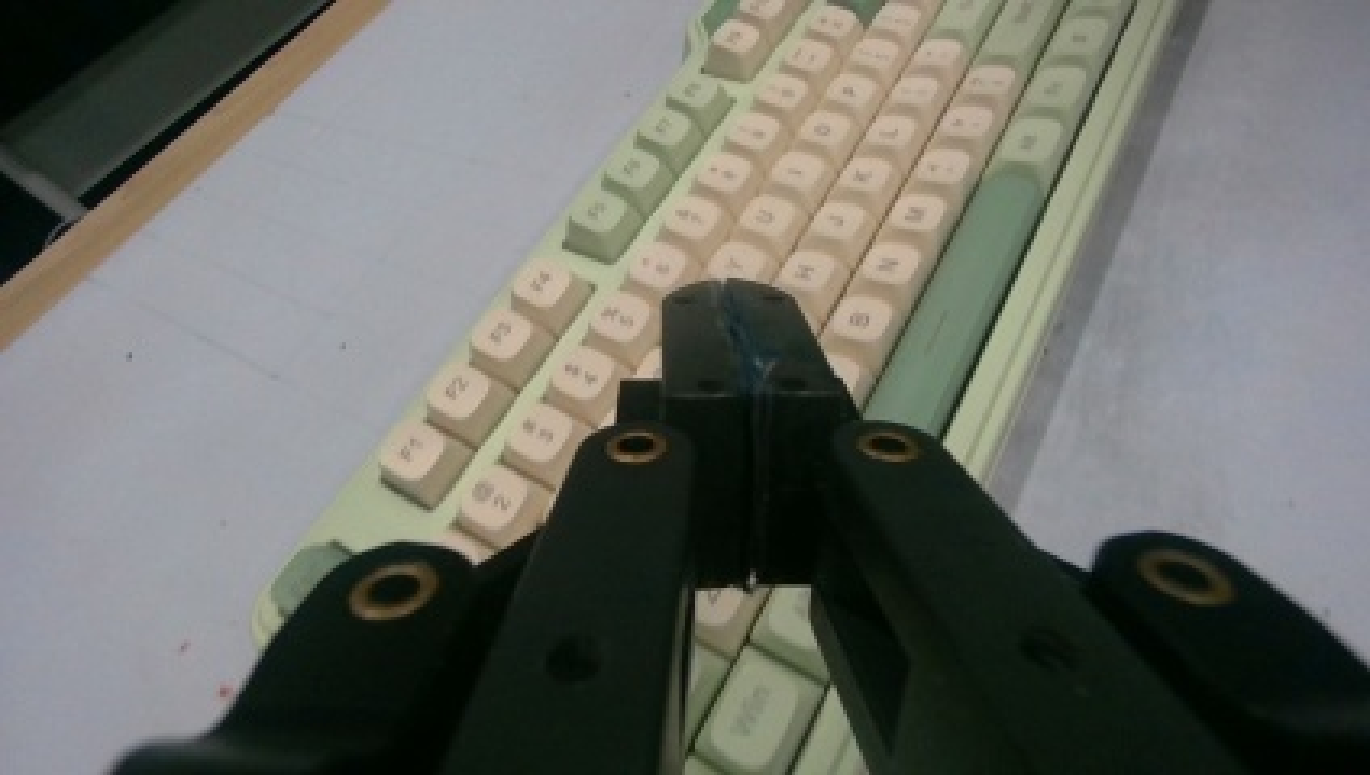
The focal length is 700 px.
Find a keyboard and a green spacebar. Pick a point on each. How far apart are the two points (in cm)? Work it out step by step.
Keyboard: pixel (867, 153), depth ≈ 20.6 cm
Green spacebar: pixel (928, 366), depth ≈ 16.4 cm
Gap in the image plane ≈ 6.4 cm
Depth gap = 20.6 − 16.4 = 4.2 cm
Straight-line distance = √(gap in the image plane² + depth gap²) = √(6.4² + 4.2²) = 7.7 cm
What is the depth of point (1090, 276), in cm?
19.9
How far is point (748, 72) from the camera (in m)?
0.23
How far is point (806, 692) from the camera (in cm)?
13.5
